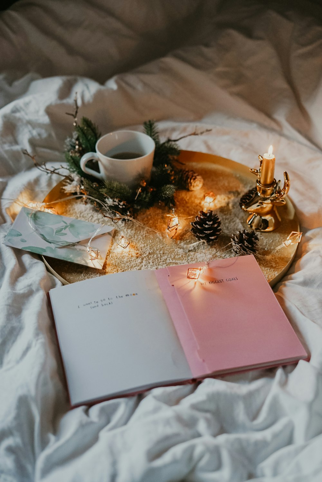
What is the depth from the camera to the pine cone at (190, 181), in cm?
83.9
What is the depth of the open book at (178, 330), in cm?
58.8
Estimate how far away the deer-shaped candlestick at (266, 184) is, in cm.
73.3
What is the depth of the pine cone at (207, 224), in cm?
71.3
